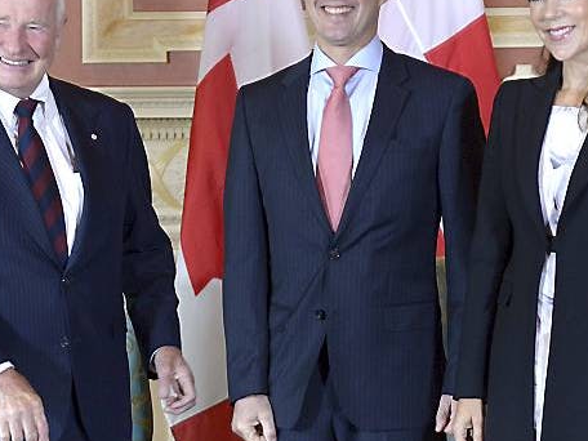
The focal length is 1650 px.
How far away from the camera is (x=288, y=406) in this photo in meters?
2.79

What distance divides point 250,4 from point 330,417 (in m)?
1.46

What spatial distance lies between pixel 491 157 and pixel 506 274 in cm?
19

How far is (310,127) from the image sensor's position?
2873 millimetres

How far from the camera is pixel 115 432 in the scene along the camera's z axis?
2833 millimetres

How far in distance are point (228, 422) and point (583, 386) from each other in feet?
4.14

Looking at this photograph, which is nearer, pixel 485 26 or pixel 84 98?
pixel 84 98

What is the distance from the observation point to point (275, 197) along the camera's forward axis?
2.84 meters

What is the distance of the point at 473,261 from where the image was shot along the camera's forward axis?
2700 millimetres

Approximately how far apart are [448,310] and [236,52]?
1.31 m

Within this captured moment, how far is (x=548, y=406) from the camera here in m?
2.59

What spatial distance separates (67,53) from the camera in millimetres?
5053

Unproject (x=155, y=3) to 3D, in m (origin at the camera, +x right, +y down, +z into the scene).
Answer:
(-0.42, -0.65, 4.99)

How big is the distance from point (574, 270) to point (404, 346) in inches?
13.9

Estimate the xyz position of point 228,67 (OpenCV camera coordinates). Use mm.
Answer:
(-153, -359, 3894)

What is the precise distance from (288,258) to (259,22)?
126cm

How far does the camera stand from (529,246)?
2.61 m

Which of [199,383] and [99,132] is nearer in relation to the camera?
[99,132]

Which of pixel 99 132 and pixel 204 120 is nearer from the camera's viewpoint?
pixel 99 132

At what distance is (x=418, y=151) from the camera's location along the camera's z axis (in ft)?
9.19

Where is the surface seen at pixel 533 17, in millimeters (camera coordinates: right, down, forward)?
(384, -326, 2654)
